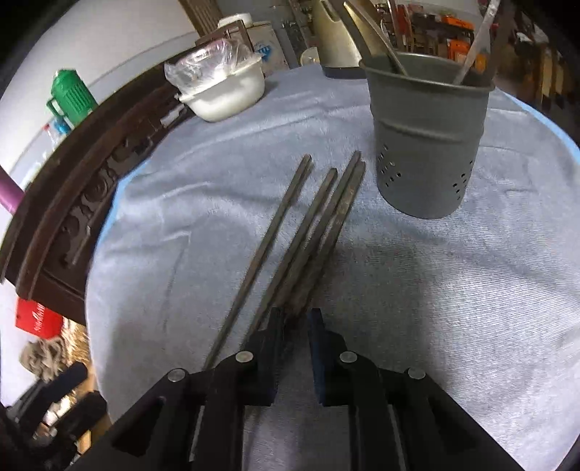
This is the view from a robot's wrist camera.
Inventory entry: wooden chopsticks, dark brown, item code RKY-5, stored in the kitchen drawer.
**Question:** please estimate depth for the point at (447, 207)
I need it in cm. Roughly is fine.
**Answer:** Approx. 12cm.

**Question:** Please verify whether the lens is less than 12cm from the point at (268, 170).
**Answer:** Nope.

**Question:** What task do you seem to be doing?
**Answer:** Picking up chopsticks from the table

**Question:** The point at (356, 228) and the grey perforated utensil holder near (427, 145): which one is nearer to the camera?
**Answer:** The grey perforated utensil holder near (427, 145).

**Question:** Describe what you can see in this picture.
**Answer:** Four dark brown sticks that look like chopsticks lie on a grey cloth in front of black gripper fingers, with a grey container of utensils and a white bowl holding clear plastic further back.

**Question:** Is the point at (205, 269) or is the point at (368, 334) the farther one from the camera?
**Answer:** The point at (205, 269).

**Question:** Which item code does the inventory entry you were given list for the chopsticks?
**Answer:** RKY-5

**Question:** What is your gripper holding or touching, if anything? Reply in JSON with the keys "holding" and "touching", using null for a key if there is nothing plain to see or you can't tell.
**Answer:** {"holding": null, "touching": null}

